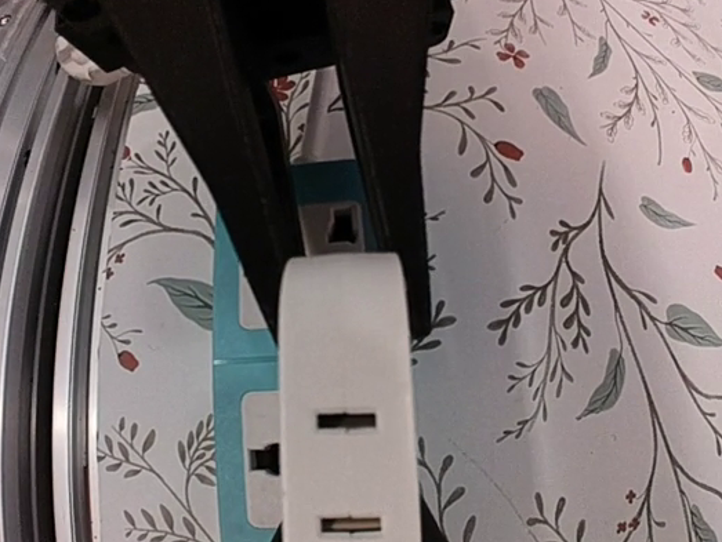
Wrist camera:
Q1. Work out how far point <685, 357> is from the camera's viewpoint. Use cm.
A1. 13.8 centimetres

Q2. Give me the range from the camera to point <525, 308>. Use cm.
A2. 14.7 centimetres

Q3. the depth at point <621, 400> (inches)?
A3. 5.3 inches

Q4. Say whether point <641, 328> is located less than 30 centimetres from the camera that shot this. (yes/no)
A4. yes

